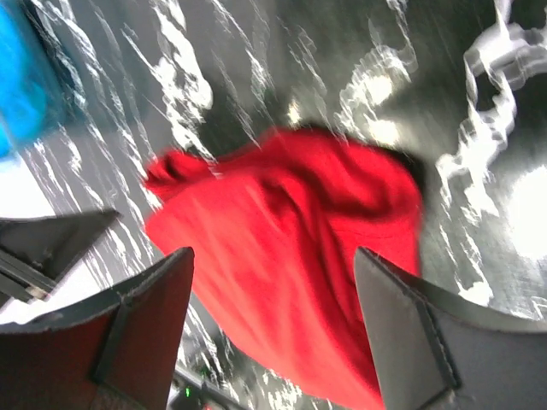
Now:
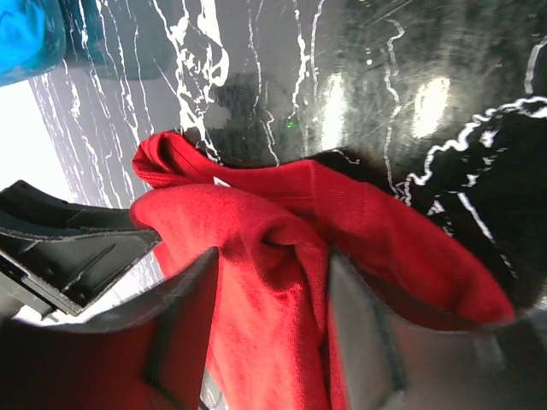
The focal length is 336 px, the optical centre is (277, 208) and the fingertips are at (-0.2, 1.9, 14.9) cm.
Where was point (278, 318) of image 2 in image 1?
[284, 248]
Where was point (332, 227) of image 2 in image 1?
[303, 169]
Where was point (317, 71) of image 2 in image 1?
[272, 78]
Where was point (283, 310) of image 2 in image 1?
[287, 240]
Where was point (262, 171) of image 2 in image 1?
[249, 154]
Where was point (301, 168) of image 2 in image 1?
[275, 142]
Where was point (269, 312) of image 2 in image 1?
[277, 247]
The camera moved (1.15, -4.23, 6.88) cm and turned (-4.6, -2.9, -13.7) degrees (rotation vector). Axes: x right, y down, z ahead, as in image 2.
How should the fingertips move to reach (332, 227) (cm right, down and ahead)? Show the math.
Same point in image 1: (303, 169)
Lens distortion: small
Corrected for the turn = (303, 169) rotated by (4.6, 2.9, 13.7) degrees = (332, 151)
Disparity in y = 151 - 227 = -76 px
Pixels from centre = 151 - 208 = -57 px
Depth = (focal length * move down - pixels from centre * move ahead) / disparity = (336 * (-4.23) - (-57) * 6.88) / (-76) = (-1421.28 - (-392.16)) / (-76) = -1029.12 / (-76) = 13.5 cm
Right of the camera = (x - centre x) * depth / focal length = (332 - 277) * 13.5 / 336 = 2.2 cm
Down from the camera = (y - centre y) * depth / focal length = (227 - 208) * 13.5 / 336 = 0.8 cm
Offset = (right, down, depth) - fingertips = (2.2, 0.8, 13.5) - (-0.2, 1.9, 14.9) = (2.4, -1.1, -1.4) cm
Between the fingers? maybe
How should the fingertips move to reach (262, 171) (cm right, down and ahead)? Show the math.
Same point in image 1: (249, 154)
Lens distortion: small
Corrected for the turn = (249, 154) rotated by (4.6, 2.9, 13.7) degrees = (283, 123)
Disparity in y = 123 - 171 = -48 px
Pixels from centre = 123 - 208 = -85 px
Depth = (focal length * move down - pixels from centre * move ahead) / disparity = (336 * (-4.23) - (-85) * 6.88) / (-48) = (-1421.28 - (-584.8)) / (-48) = -836.48 / (-48) = 17.4 cm
Right of the camera = (x - centre x) * depth / focal length = (262 - 277) * 17.4 / 336 = -0.8 cm
Down from the camera = (y - centre y) * depth / focal length = (171 - 208) * 17.4 / 336 = -1.9 cm
Offset = (right, down, depth) - fingertips = (-0.8, -1.9, 17.4) - (-0.2, 1.9, 14.9) = (-0.6, -3.8, 2.5) cm
Between the fingers? no
